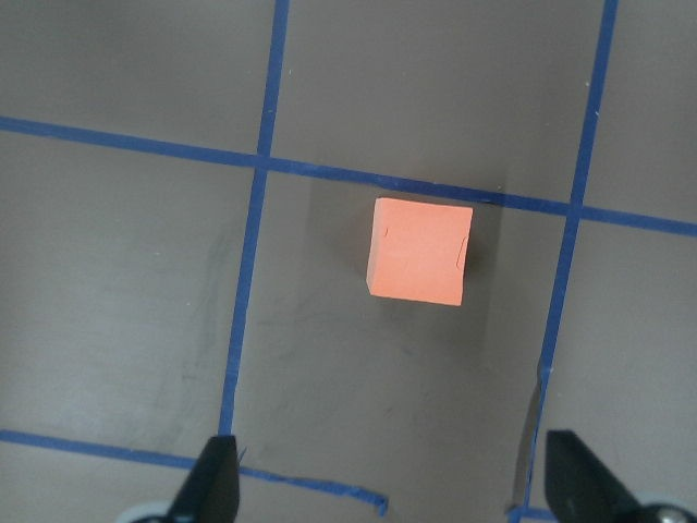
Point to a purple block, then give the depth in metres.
No purple block in view, so I can't say.

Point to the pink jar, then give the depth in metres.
I can't spot any pink jar.

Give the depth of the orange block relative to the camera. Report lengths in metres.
approximately 0.318m

